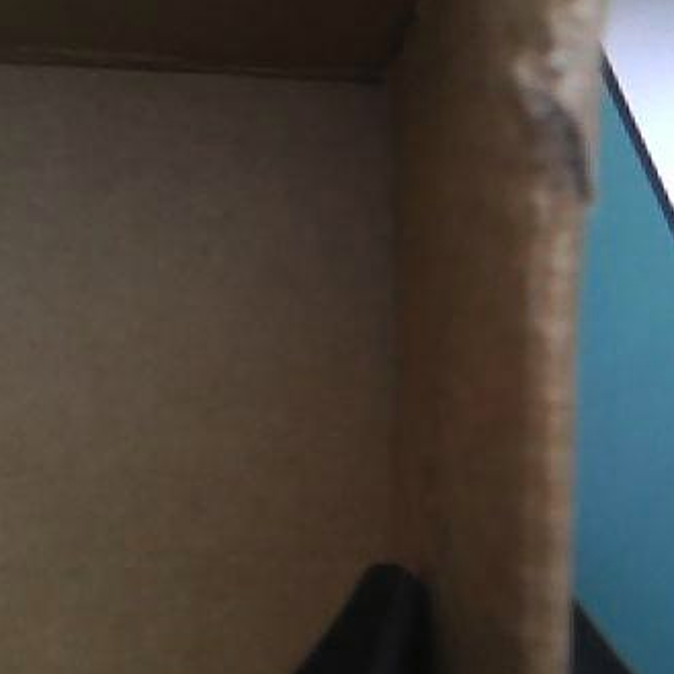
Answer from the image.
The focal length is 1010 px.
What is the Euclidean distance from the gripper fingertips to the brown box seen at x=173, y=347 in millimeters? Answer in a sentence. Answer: The Euclidean distance from the gripper fingertips to the brown box is 61 mm.
